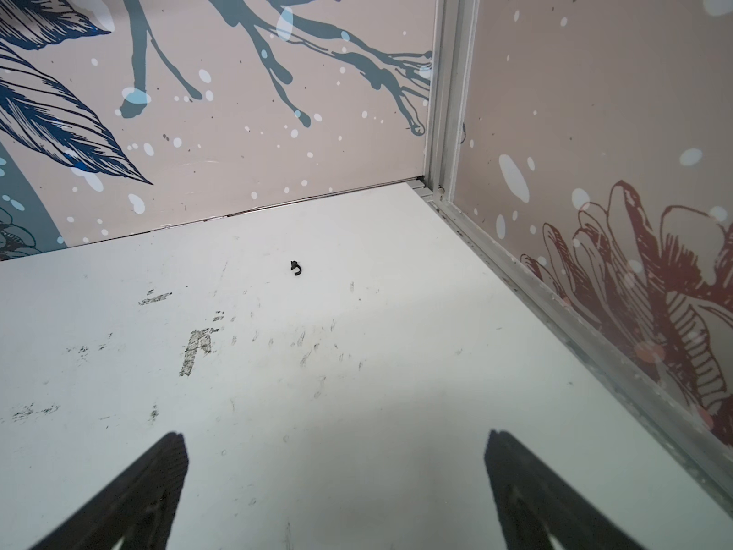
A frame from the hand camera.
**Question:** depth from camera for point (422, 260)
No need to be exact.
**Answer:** Approx. 34 centimeters.

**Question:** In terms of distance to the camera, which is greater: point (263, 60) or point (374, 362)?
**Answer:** Point (263, 60).

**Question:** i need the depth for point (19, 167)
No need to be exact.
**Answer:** Approx. 35 centimeters.

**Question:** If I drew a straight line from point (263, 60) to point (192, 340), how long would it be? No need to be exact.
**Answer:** Approx. 33 centimeters.

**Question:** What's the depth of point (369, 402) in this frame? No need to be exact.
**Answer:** Approx. 22 centimeters.

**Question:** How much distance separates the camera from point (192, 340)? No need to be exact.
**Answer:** Approx. 26 centimeters.

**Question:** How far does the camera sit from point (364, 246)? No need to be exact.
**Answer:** Approx. 36 centimeters.

